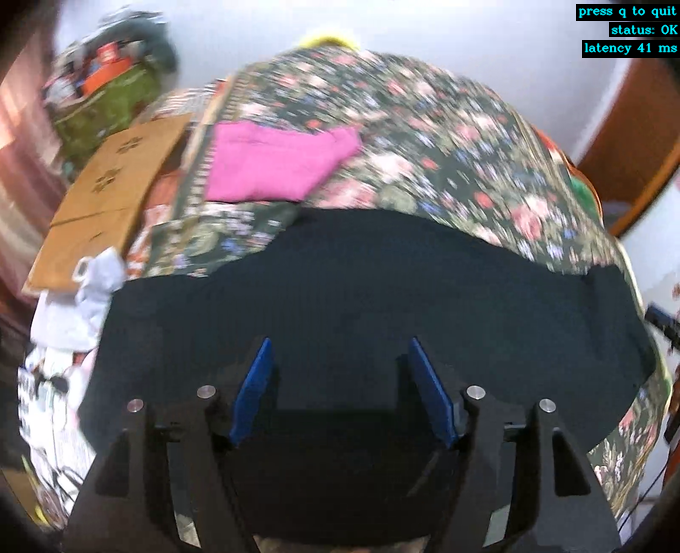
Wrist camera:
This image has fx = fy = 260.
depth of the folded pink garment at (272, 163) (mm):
363
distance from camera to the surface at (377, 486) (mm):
97
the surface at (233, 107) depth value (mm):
429
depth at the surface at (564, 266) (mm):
258
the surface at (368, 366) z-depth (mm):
140
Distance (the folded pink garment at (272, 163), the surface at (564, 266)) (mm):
446
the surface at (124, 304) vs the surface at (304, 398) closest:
surface at (304, 398)
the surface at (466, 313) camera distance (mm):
156
